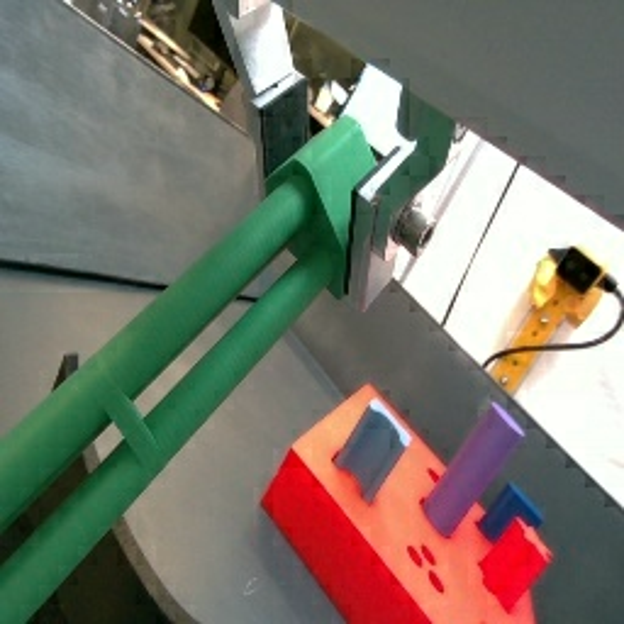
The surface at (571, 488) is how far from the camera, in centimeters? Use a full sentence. The depth of the surface at (571, 488) is 44.4 centimeters.
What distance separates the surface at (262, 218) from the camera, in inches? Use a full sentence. Relative to the camera, the surface at (262, 218) sits at a depth of 4.3 inches.
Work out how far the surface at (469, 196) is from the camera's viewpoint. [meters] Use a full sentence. From the viewpoint of this photo, the surface at (469, 196) is 0.601 meters away.
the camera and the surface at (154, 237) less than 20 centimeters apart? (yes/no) No.
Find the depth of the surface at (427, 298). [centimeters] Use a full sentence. In this image, the depth of the surface at (427, 298) is roughly 60.8 centimeters.
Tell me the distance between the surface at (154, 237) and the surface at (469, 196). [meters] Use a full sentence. The Euclidean distance from the surface at (154, 237) to the surface at (469, 196) measures 0.470 meters.
